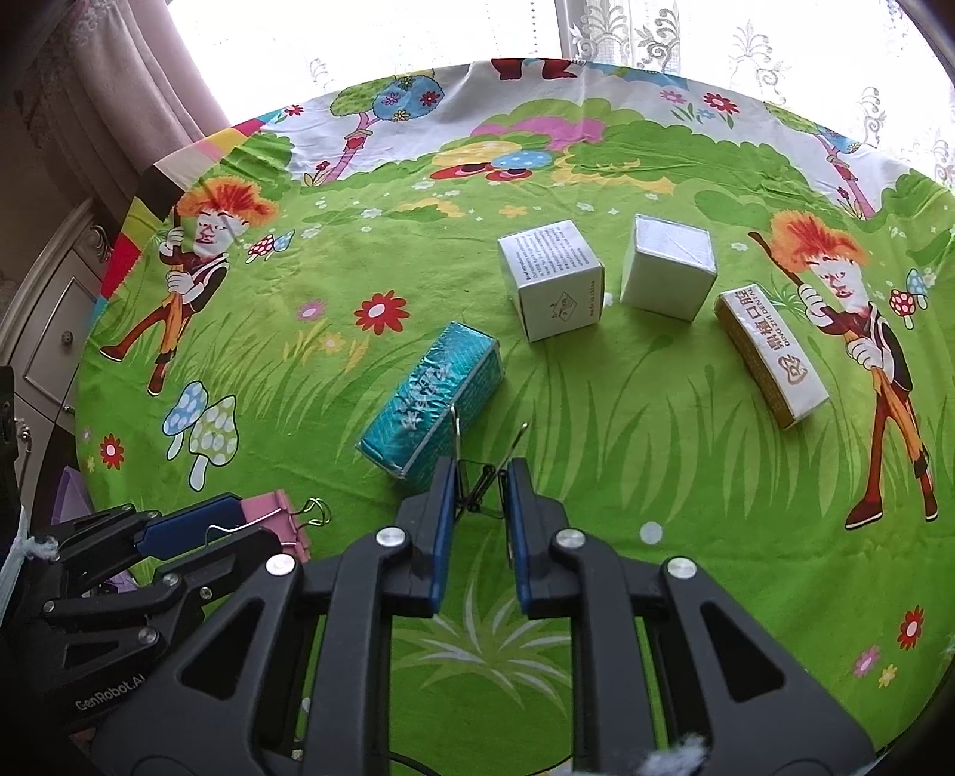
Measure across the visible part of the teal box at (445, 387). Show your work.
Real span ~ 6.9 cm
Opposite edges: (388, 471), (483, 333)
Span in the image = sqrt((483 - 388)**2 + (471 - 333)**2) = 168 px
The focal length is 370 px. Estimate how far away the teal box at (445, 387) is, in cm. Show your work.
Distance = focal length * real span / span in the image = 370 * 6.9 / 168 = 15.2 cm
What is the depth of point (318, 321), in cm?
22.4
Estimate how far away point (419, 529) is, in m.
0.082
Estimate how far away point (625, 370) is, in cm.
16.9
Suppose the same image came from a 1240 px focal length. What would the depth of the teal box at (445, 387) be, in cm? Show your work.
Distance = focal length * real span / span in the image = 1240 * 6.9 / 168 = 50.9 cm
